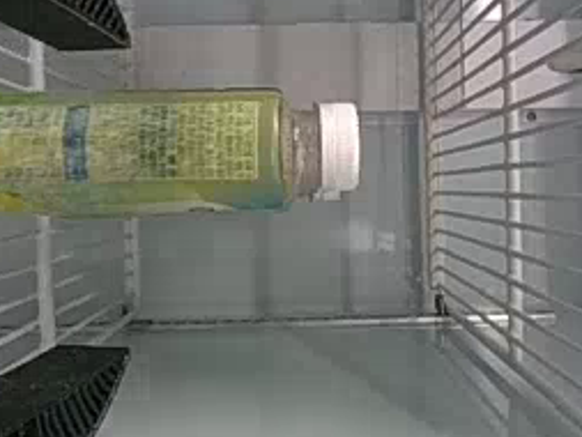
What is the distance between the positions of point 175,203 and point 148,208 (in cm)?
1.4

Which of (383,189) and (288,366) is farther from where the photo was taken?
(383,189)

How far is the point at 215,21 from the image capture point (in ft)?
1.533

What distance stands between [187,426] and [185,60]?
1.063ft

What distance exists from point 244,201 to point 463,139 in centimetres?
32.7

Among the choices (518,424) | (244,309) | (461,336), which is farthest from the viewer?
(244,309)

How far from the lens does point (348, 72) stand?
458mm

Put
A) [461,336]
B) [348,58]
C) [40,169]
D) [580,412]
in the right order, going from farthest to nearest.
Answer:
[348,58]
[461,336]
[580,412]
[40,169]

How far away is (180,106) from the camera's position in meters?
0.207

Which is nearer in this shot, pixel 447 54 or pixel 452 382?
pixel 452 382

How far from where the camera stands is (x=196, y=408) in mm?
286

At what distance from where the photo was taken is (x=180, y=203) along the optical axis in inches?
8.51

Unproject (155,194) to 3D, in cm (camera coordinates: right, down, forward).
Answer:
(-5.6, -1.0, 21.1)

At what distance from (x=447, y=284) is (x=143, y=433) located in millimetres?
301

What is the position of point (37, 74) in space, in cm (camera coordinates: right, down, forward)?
(-14.9, -8.5, 29.6)

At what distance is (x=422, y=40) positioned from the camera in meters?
0.449

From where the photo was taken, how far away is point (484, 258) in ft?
1.586

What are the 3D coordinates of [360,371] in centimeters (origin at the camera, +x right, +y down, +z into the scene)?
(4.6, 10.1, 33.3)

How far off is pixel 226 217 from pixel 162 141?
0.290m

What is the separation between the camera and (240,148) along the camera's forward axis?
20.2cm

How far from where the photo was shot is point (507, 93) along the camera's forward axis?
28.6cm

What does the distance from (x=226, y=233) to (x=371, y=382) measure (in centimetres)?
22.9

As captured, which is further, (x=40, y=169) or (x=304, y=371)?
(x=304, y=371)
